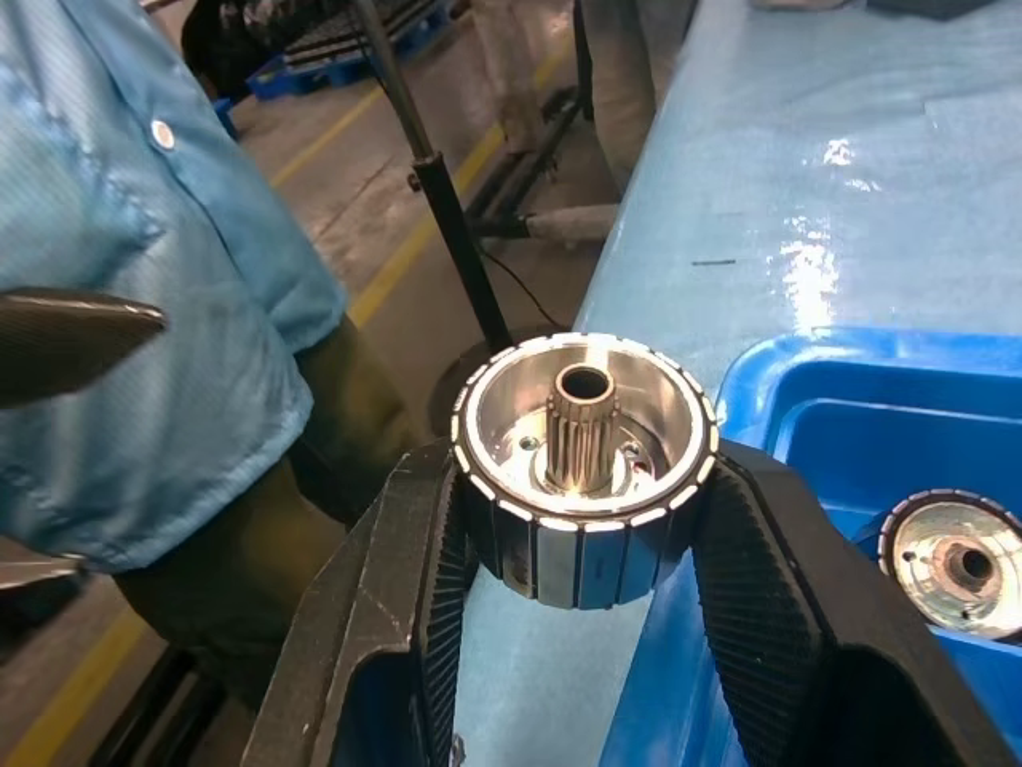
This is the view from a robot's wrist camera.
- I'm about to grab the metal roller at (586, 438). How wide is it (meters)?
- 0.035 meters
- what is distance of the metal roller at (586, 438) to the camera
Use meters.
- 0.087 meters
